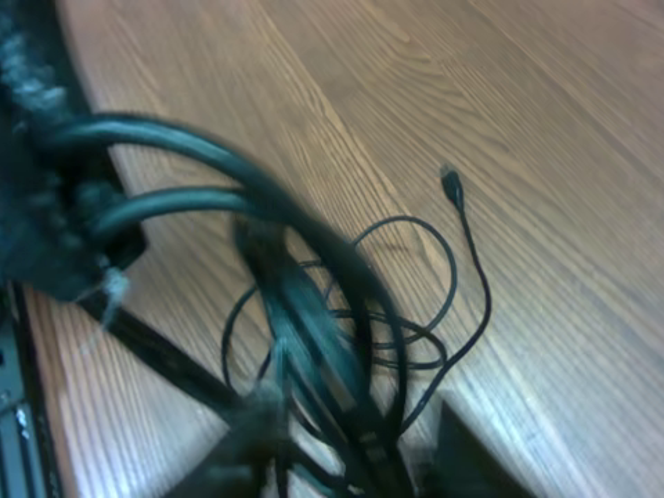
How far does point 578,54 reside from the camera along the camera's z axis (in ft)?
1.524

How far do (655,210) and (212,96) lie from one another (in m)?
0.475

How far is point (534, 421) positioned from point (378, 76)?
37.9cm

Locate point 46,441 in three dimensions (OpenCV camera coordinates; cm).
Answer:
(-23.6, 16.0, 38.7)

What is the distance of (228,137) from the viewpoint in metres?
0.500

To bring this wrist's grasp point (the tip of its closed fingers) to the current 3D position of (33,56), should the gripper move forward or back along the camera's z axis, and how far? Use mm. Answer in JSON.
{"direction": "back", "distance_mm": 27}

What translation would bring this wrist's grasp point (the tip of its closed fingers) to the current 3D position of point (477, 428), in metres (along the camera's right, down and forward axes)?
(0.106, 0.103, 0.242)

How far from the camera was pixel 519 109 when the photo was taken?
17.66 inches

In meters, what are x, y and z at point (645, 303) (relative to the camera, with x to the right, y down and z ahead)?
(0.257, 0.045, 0.350)

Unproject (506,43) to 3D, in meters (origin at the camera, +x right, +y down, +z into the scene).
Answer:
(0.196, -0.230, 0.488)

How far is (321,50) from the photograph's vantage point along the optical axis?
1.748 ft

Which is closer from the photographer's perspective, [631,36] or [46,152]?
[46,152]

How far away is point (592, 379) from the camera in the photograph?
334mm

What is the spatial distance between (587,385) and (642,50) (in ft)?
1.193

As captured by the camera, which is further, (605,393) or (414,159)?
(414,159)

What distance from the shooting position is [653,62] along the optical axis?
0.443 metres

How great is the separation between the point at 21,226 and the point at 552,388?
0.363 metres

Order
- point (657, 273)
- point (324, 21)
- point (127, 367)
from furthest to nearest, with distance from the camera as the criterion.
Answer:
point (324, 21)
point (127, 367)
point (657, 273)

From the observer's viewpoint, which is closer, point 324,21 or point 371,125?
point 371,125

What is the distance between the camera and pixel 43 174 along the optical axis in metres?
0.069

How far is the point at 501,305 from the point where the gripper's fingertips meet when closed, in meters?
0.309

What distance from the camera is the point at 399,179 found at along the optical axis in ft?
1.442

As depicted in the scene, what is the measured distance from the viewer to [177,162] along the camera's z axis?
1.632ft

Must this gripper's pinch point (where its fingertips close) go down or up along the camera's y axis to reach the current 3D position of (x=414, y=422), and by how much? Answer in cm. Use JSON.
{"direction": "down", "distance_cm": 10.1}

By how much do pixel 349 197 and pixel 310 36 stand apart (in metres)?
0.235

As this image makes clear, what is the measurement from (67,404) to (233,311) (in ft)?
0.533

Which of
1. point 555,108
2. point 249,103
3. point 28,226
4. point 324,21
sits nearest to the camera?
point 28,226
